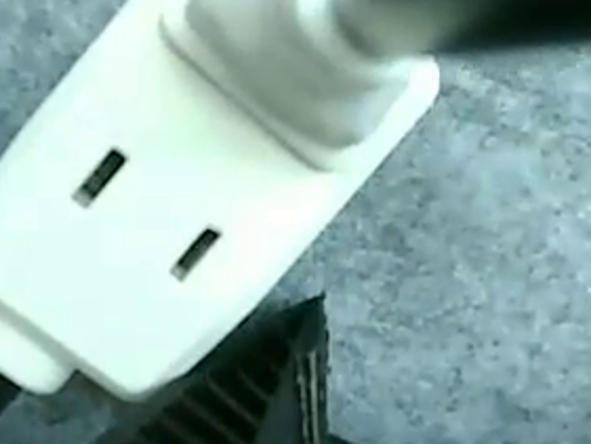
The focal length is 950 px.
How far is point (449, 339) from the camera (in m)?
0.122
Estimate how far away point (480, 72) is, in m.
0.110
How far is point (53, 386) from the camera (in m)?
0.102
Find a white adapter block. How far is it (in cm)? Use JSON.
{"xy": [144, 213], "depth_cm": 9.1}
